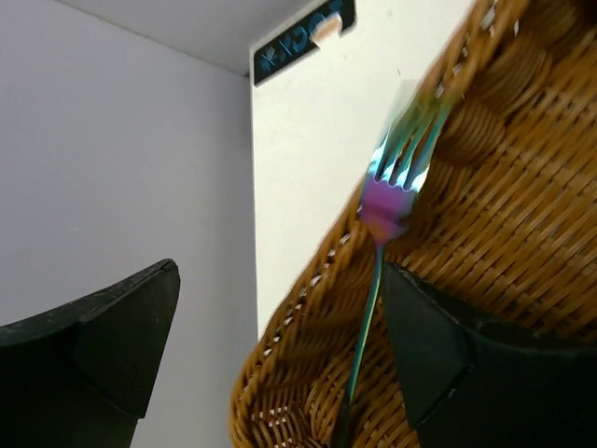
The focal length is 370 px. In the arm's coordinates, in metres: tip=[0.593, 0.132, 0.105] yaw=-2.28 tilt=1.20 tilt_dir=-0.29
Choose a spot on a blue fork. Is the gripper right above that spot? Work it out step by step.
Blue fork: at (395, 179)
Spot straight below the gripper: (329, 269)
Offset right in the picture ~ 0.038 m
Offset up in the picture ~ 0.035 m
Picture right, in the arm's axes = (cos(yaw), sin(yaw)) = (cos(-2.28), sin(-2.28)) = (-0.651, -0.759)
Picture up, in the arm's axes = (-sin(yaw), cos(yaw)) = (0.759, -0.651)
Move = offset right * picture right + offset up * picture up = 0.038 * (-0.651, -0.759) + 0.035 * (0.759, -0.651) = (0.002, -0.052) m
Target = tip + move = (0.593, 0.132) + (0.002, -0.052) = (0.595, 0.080) m
Distance to move = sqrt(0.002**2 + (-0.052)**2) = 0.052 m
Lined up (within 0.02 m)? 0.052 >= 0.02, so no
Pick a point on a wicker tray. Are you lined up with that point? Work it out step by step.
Wicker tray: at (505, 226)
Spot straight below the gripper: (329, 269)
Offset right in the picture ~ 0.062 m
Offset up in the picture ~ 0.019 m
Picture right, in the arm's axes = (cos(yaw), sin(yaw)) = (cos(-2.28), sin(-2.28)) = (-0.651, -0.759)
Picture up, in the arm's axes = (-sin(yaw), cos(yaw)) = (0.759, -0.651)
Move = offset right * picture right + offset up * picture up = 0.062 * (-0.651, -0.759) + 0.019 * (0.759, -0.651) = (-0.026, -0.059) m
Target = tip + move = (0.593, 0.132) + (-0.026, -0.059) = (0.567, 0.073) m
Distance to move = sqrt((-0.026)**2 + (-0.059)**2) = 0.064 m
Lined up (within 0.02 m)? 0.064 >= 0.02, so no
